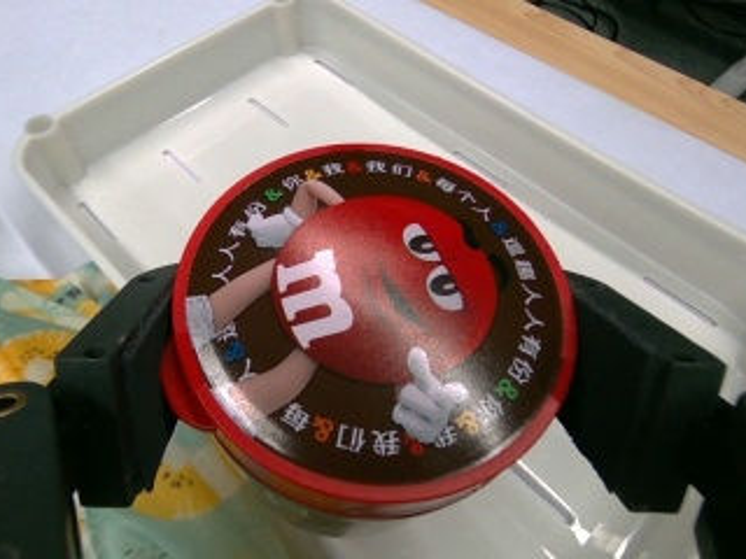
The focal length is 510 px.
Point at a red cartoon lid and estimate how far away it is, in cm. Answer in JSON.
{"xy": [374, 317], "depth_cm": 8.6}
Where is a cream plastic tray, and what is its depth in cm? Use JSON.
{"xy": [301, 78], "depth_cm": 31.7}
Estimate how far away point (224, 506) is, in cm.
15.1
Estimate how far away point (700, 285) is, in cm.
23.0
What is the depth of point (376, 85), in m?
0.308
